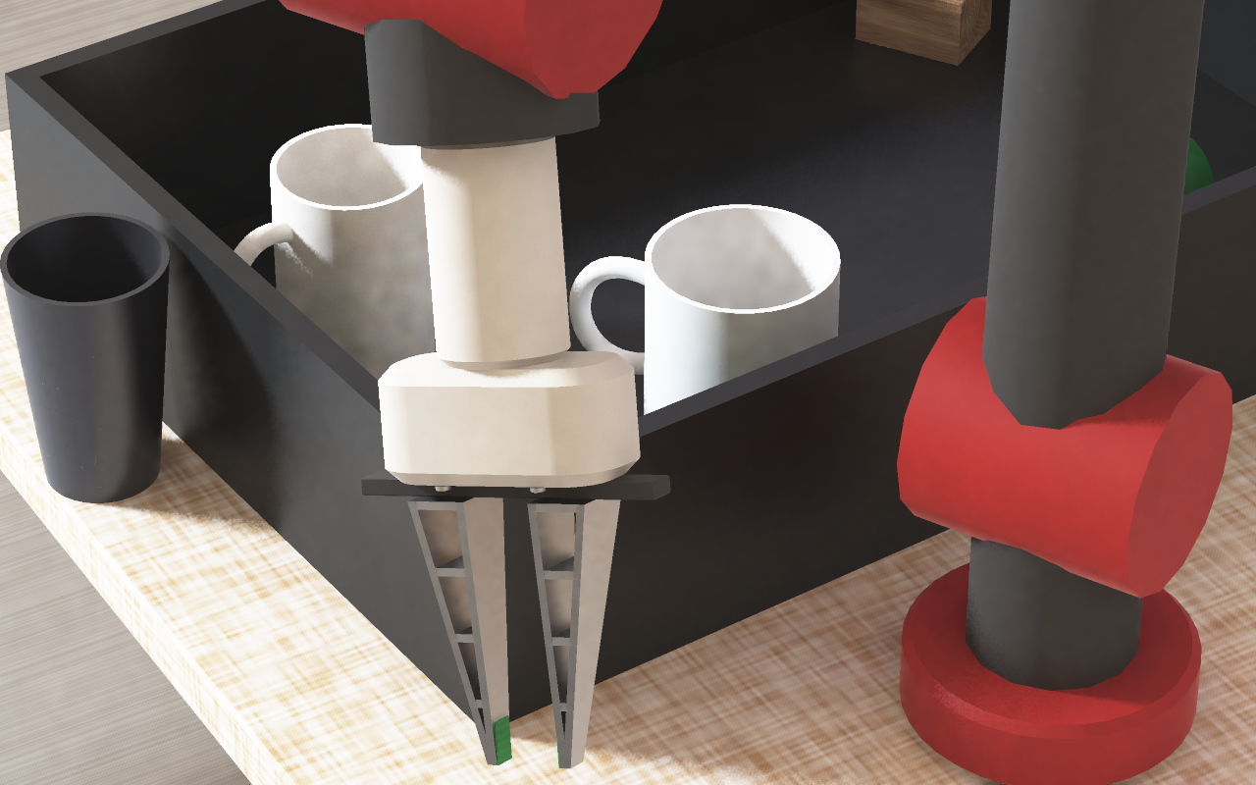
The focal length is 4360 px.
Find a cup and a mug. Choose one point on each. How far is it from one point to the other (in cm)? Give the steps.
Cup: pixel (92, 348), depth: about 188.4 cm
Mug: pixel (720, 277), depth: about 199.5 cm
Gap in the image plane: about 27.6 cm
Depth gap = 199.5 - 188.4 = 11.1 cm
Total distance = sqrt(gap in the image plane^2 + depth gap^2) = sqrt(27.6^2 + 11.1^2) = 29.7 cm
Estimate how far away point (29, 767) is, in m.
2.878
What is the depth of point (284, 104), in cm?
210.4
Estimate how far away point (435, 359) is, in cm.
140.9
